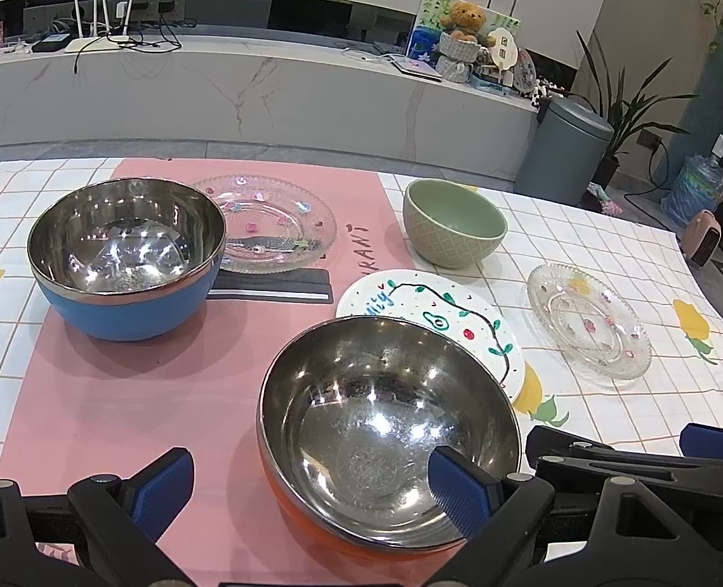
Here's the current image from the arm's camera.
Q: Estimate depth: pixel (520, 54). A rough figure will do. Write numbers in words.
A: one hundred fifty-seven centimetres
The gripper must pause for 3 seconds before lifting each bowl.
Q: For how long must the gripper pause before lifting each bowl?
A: 3 seconds
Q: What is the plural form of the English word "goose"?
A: Geese
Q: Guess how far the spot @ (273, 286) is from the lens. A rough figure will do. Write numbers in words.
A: thirty-five centimetres
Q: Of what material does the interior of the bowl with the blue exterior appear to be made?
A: It appears to be made of polished metal.
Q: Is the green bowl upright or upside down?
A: Upright
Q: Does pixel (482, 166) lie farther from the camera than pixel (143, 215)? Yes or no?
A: yes
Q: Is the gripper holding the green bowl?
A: No, it is not.
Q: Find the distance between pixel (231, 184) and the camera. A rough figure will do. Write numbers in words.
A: forty-three centimetres
